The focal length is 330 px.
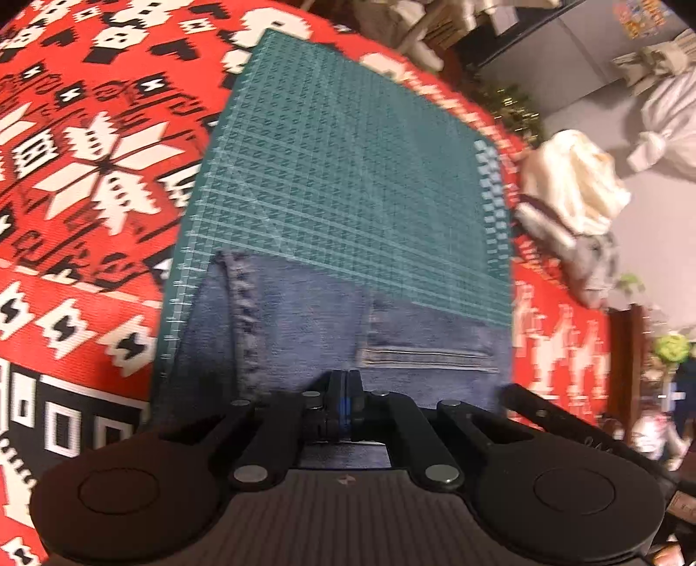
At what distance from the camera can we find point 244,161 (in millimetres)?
192

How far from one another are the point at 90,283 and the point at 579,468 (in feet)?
0.723

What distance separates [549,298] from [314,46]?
1.268ft

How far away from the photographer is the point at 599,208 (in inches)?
12.24

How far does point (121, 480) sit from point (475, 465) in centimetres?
8.0

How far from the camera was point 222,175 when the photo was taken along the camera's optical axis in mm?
184

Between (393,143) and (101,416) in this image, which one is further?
(393,143)

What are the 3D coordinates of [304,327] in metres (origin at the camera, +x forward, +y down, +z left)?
(0.166, 0.012, 0.022)

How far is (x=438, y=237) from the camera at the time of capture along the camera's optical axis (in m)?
0.262

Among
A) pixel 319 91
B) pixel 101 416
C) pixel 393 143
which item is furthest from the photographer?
pixel 393 143

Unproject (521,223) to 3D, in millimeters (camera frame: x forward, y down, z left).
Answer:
(339, -96, -208)

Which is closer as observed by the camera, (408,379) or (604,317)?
(408,379)

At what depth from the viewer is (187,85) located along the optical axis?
177 millimetres

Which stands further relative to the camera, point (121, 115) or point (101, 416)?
point (121, 115)

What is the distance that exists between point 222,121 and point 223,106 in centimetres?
1.5

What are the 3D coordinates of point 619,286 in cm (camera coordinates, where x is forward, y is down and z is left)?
(101.4, -7.3, -115.8)

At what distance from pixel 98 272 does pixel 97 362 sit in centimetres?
5.0

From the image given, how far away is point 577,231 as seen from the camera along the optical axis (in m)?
0.311

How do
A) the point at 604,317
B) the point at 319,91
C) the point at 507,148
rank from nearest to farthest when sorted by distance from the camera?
the point at 319,91 < the point at 507,148 < the point at 604,317

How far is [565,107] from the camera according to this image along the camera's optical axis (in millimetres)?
1269

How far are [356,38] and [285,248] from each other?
0.272 metres

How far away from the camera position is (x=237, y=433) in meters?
0.079

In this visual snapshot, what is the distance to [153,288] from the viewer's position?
158mm
